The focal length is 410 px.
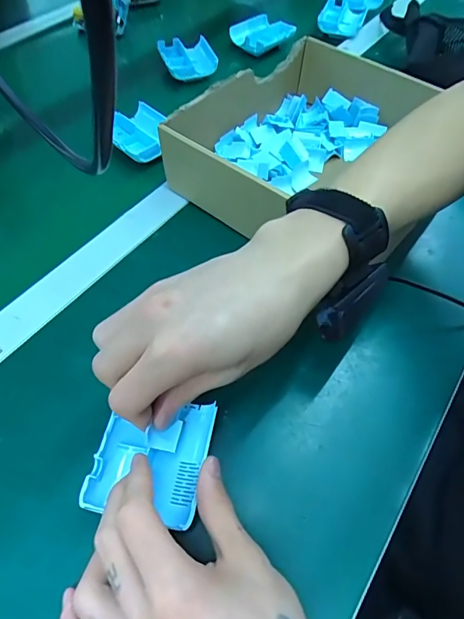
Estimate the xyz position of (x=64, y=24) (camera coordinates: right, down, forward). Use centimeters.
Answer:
(-25.9, -44.1, 63.7)

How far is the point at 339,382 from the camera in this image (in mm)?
320

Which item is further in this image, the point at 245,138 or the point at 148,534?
the point at 245,138

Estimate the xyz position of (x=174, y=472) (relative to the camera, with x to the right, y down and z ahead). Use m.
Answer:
(-0.038, 0.107, 0.271)

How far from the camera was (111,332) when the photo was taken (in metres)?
0.24

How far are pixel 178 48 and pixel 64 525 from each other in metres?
0.59

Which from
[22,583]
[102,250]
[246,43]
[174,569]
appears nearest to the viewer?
[174,569]

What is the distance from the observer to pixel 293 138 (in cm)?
44.8

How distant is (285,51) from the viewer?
0.62 metres

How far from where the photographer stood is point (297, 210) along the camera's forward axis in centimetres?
26.0

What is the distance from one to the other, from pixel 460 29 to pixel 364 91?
0.13 m

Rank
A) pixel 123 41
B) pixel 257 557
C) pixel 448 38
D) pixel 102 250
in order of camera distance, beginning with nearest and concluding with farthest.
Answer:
pixel 257 557
pixel 102 250
pixel 448 38
pixel 123 41

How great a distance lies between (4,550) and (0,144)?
1.584 feet

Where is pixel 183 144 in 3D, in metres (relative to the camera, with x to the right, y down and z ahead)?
(-0.043, -0.146, 0.365)

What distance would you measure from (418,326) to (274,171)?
20.7cm

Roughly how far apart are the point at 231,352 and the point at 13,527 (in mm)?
188

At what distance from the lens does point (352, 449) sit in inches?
11.67

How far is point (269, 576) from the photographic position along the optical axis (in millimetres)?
212

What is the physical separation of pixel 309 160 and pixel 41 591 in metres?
0.43

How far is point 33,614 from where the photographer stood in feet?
0.78

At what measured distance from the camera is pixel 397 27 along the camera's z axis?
1.949ft

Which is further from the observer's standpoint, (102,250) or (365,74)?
(365,74)
